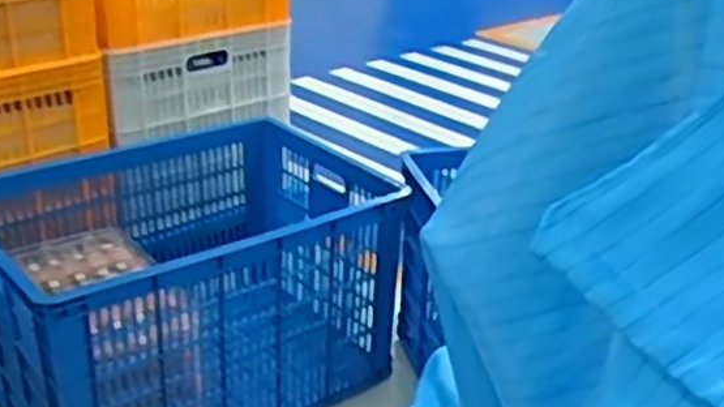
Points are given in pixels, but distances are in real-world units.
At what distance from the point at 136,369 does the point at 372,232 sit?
1.439 ft

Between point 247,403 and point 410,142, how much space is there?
1196mm

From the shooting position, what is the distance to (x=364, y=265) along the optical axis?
1.481 m

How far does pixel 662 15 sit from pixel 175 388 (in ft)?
3.996

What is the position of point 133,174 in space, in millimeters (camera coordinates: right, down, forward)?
(-412, -53, 1594)

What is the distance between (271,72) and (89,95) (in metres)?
0.404

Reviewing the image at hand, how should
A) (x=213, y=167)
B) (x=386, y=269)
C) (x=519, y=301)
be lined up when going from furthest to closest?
(x=213, y=167) > (x=386, y=269) > (x=519, y=301)

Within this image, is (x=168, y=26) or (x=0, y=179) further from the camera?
(x=168, y=26)

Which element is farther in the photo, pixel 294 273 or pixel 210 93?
pixel 210 93

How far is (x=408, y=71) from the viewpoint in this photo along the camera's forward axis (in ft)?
9.611

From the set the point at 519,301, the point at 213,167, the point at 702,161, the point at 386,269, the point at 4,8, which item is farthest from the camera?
the point at 213,167

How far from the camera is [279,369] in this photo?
147.0cm

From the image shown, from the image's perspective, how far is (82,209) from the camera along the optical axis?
1544 millimetres

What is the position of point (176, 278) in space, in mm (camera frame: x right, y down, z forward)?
(-260, 105, 1230)

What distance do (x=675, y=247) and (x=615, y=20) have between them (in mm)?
66

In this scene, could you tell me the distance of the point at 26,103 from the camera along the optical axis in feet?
4.727

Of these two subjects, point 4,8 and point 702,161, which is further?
point 4,8

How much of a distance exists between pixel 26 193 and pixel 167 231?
30.6 centimetres

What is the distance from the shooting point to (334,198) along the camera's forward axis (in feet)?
5.537

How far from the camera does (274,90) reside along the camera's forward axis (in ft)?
5.986

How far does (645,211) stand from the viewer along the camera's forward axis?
0.174m

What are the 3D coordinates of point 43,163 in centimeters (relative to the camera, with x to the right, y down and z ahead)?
(-51.2, -6.4, 142.1)

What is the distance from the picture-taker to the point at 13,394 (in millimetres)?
1328
